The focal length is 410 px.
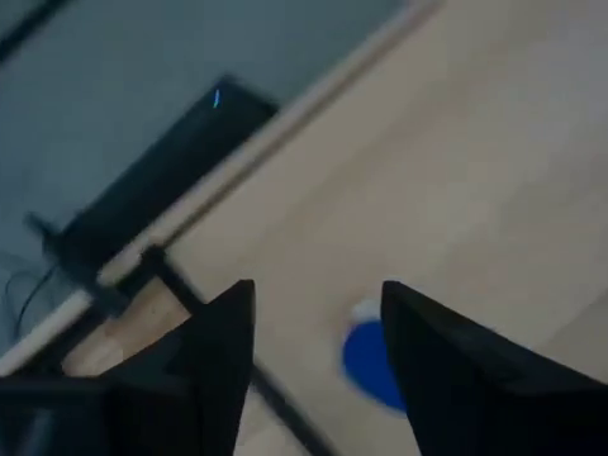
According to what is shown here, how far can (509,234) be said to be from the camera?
25.3cm

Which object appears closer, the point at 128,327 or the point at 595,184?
the point at 595,184

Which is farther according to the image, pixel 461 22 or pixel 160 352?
pixel 461 22

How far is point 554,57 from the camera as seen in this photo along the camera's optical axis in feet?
0.85

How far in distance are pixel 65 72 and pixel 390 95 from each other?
1330mm

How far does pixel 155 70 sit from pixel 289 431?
126.7cm

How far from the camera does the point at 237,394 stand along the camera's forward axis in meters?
0.08

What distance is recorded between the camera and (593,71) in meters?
0.26

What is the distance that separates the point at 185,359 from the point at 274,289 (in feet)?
0.62

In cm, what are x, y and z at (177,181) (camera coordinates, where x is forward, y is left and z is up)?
(40.9, 12.8, 4.7)

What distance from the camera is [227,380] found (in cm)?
7.3

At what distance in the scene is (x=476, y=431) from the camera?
6.5cm

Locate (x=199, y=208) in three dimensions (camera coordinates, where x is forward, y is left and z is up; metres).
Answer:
(0.256, 0.066, 0.012)

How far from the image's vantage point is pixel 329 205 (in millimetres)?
254

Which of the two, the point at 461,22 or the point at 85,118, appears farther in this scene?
the point at 85,118

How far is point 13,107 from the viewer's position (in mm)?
1237

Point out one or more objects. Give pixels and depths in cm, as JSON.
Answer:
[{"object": "bottle", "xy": [367, 361], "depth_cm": 24.0}]

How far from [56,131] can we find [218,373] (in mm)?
1426
